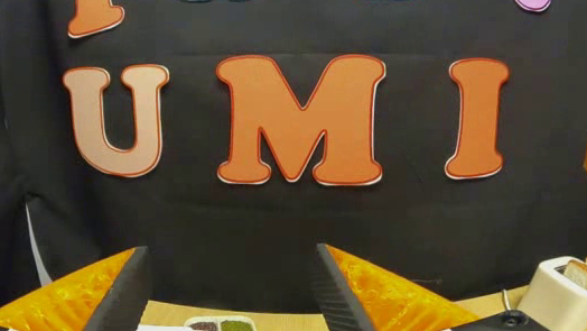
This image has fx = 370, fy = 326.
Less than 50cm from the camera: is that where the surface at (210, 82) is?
no
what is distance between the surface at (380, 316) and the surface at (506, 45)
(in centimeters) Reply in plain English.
I get 80.1cm.
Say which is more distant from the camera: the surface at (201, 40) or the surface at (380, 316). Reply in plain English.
My answer is the surface at (201, 40).
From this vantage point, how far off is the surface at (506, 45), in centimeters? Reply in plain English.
The depth is 66.6cm.
